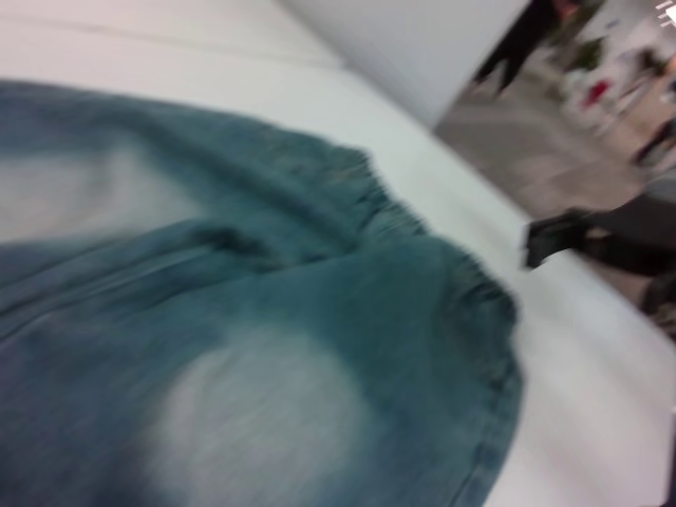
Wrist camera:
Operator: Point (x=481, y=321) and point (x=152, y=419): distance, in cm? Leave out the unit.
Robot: 31.6
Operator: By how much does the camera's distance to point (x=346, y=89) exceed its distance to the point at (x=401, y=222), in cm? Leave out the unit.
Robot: 28.8
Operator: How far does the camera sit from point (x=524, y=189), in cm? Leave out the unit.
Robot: 328.2
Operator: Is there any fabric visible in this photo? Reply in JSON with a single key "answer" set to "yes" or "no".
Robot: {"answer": "yes"}
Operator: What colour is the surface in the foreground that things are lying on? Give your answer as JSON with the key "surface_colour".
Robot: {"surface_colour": "white"}
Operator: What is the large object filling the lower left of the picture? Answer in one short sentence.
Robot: It is a blue denim garment with faded pale patches.
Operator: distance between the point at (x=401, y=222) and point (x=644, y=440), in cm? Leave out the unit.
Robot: 27.4
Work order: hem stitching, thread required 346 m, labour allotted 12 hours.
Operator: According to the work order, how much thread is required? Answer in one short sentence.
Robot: The work order requires 346 m of thread.
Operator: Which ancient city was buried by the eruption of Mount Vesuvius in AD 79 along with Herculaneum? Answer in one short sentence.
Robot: The city was Pompeii.
